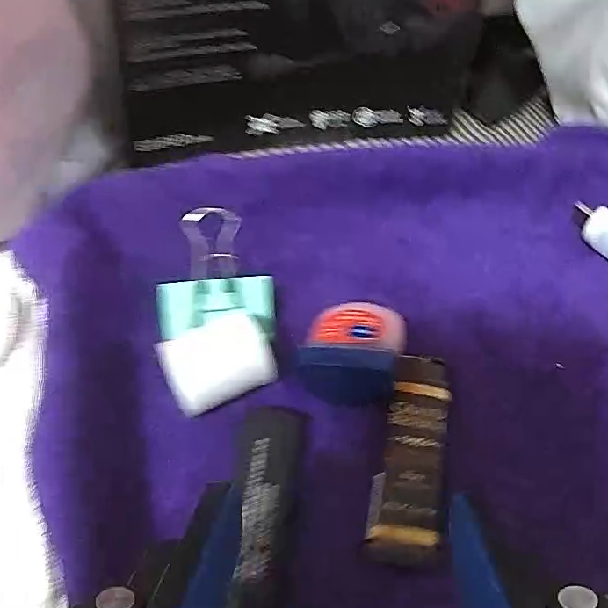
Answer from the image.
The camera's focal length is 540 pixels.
Facing the camera, which way do I nudge the brown tube at (410, 461) so it gets nearer the black tube at (265, 503), my left or right?
Answer: right
Is pulling the black tube at (265, 503) to the right in the photo a way to move it away from the brown tube at (410, 461)?
Answer: no
Drag the purple towel at (442, 275) horizontally toward the nearest side edge of the frame. Which of its sides is at the front, left or right?
Answer: right
With 12 o'clock as straight ahead, which is closer to the direction of the purple towel at (442, 275) for a viewer in front of the camera looking back at it: 3 o'clock or 9 o'clock?
Answer: 9 o'clock
